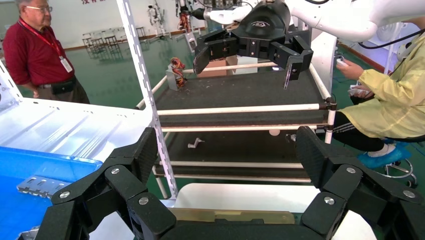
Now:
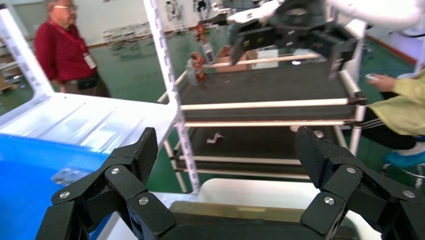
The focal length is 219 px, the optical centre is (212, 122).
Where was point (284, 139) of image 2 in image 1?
[261, 143]
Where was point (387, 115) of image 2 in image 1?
[357, 119]
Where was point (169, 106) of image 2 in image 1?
[145, 112]
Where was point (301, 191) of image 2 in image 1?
[279, 193]
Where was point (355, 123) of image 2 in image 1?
[327, 127]
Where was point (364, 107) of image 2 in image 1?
[334, 112]
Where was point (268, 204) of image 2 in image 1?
[244, 207]
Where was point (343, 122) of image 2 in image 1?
[316, 126]
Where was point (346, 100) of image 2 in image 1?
[318, 105]
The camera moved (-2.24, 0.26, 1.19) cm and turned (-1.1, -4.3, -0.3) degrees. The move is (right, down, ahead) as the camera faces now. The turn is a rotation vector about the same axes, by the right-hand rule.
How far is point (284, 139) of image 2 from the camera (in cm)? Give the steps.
Match in image 1: (261, 143)
Lens distortion: small
With the camera's turn undone = (261, 143) rotated by (1.1, 4.3, 0.3) degrees = (278, 139)
Parallax in x = 278 - 284 = -6 px, too small to triangulate
Depth: about 162.1 cm
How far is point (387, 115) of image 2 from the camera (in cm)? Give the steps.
Match in image 1: (357, 119)
Lens distortion: small
With the camera's turn undone = (357, 119) rotated by (1.1, 4.3, 0.3) degrees = (382, 115)
Parallax in x = 382 - 387 = -5 px, too small to triangulate
Depth: about 133.5 cm
